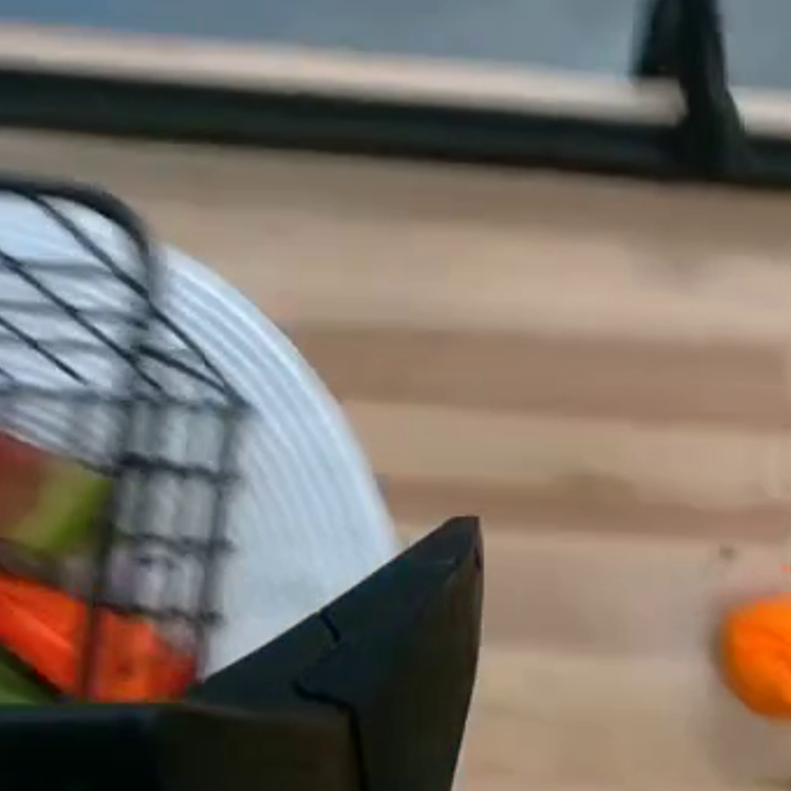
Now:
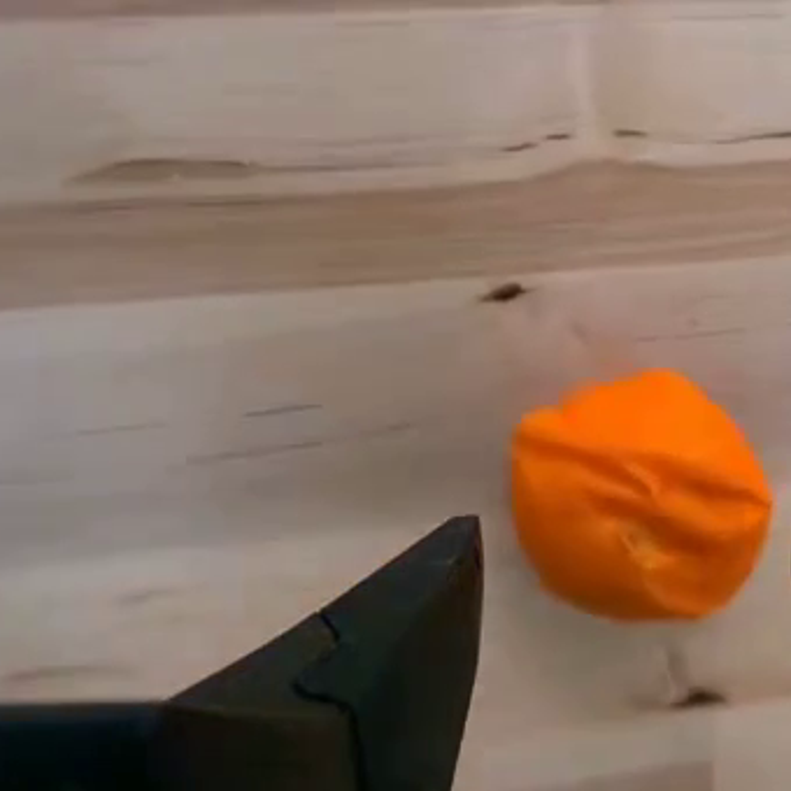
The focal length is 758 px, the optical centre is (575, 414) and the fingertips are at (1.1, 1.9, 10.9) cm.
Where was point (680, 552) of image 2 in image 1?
out of view
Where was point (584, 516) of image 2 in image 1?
[764, 661]
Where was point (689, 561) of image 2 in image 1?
out of view
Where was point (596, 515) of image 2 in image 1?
[770, 661]
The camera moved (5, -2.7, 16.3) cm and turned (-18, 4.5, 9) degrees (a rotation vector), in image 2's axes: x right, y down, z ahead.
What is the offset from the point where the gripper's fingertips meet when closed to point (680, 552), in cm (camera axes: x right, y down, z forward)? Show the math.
In image 1: out of view, so can't triangulate
Estimated depth ~ 12.5 cm
Right of the camera = (x - centre x) * depth / focal length = (680 - 575) * 12.5 / 758 = 1.7 cm
Down from the camera = (y - centre y) * depth / focal length = (552 - 414) * 12.5 / 758 = 2.3 cm
From the fingertips = (right, down, depth) - fingertips = (1.7, 2.3, 12.5) - (1.1, 1.9, 10.9) = (0.6, 0.4, 1.6) cm
If I closed now, would that point be between the fingertips? maybe
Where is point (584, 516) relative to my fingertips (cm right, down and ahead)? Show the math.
In image 1: (764, 661)
Lens distortion: small
With the camera's turn undone = (764, 661) rotated by (18, -4.5, -9) degrees = (711, 388)
Parallax in y = 388 - 516 = -128 px
Pixels from centre = 388 - 414 = -26 px
Depth = (focal length * move down - pixels from centre * move ahead) / parallax = (758 * (-2.7) - (-26) * 16.3) / (-128) = (-2046.6 - (-423.8)) / (-128) = -1622.8 / (-128) = 12.7 cm
Right of the camera = (x - centre x) * depth / focal length = (584 - 575) * 12.7 / 758 = 0.2 cm
Down from the camera = (y - centre y) * depth / focal length = (516 - 414) * 12.7 / 758 = 1.7 cm
From the fingertips = (right, down, depth) - fingertips = (0.2, 1.7, 12.7) - (1.1, 1.9, 10.9) = (-0.9, -0.2, 1.8) cm
If I closed now, would that point be between the fingertips? no
